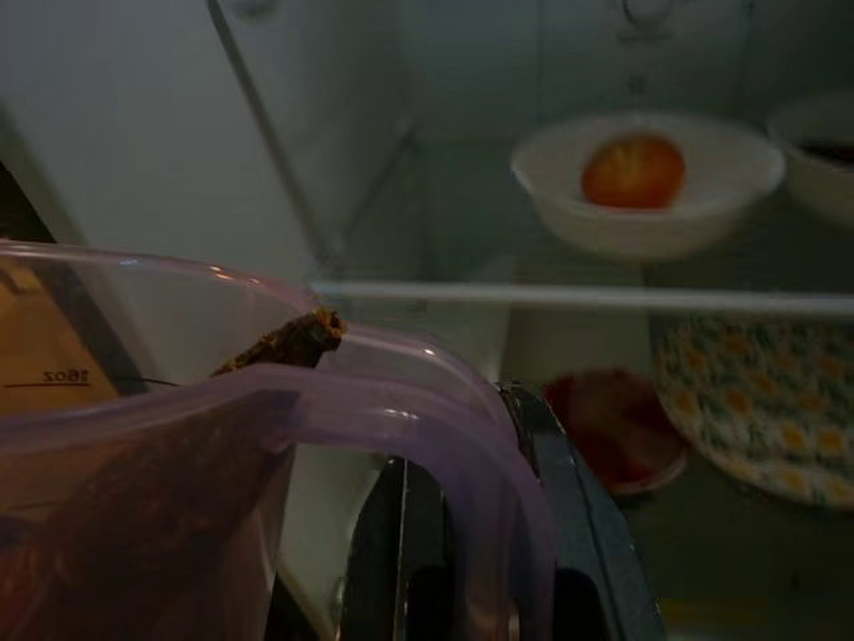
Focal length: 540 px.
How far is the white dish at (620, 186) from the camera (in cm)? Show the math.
Real span ~ 13.8 cm
Edge pixels: (523, 186), (775, 186)
Apparent span = 775 - 523 = 252 px
Distance from the camera = focal length * real span / apparent span = 540 * 13.8 / 252 = 29.6 cm
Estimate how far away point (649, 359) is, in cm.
47.1
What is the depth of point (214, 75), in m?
0.273
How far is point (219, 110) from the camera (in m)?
0.278
